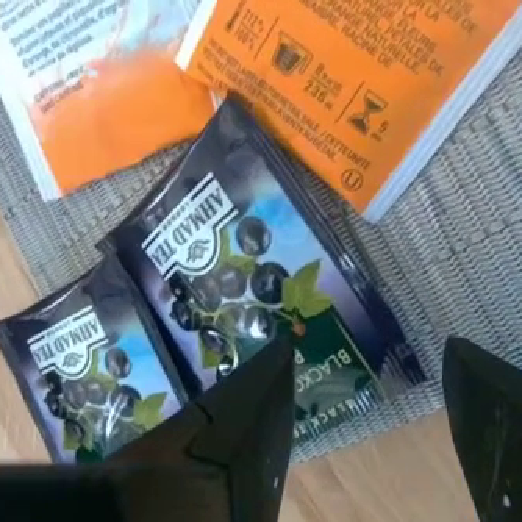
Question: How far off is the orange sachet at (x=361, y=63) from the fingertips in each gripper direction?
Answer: 0.4 cm left / 6.1 cm up / 1.5 cm forward

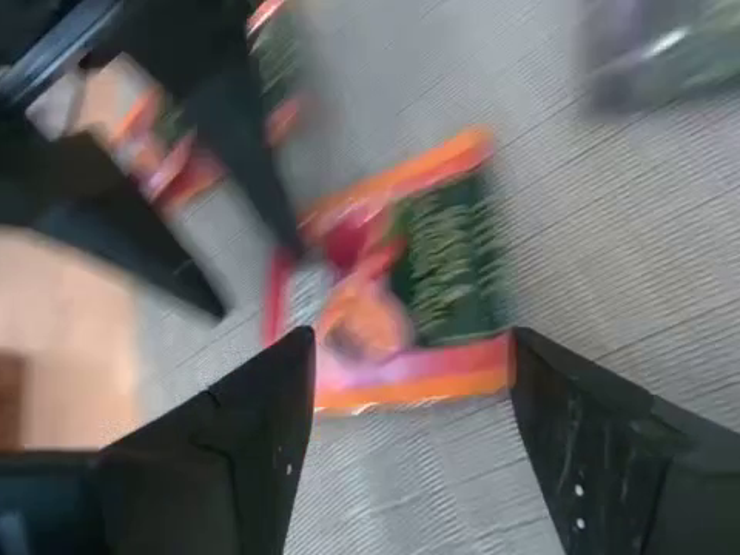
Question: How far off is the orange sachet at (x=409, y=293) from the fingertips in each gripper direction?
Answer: 0.1 cm left / 0.8 cm up / 1.9 cm forward

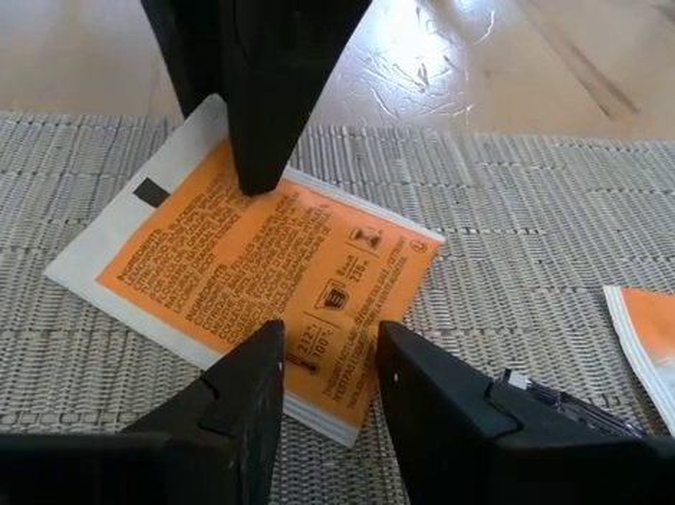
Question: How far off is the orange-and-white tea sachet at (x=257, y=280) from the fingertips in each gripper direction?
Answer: 2.0 cm left / 0.6 cm up / 2.4 cm forward

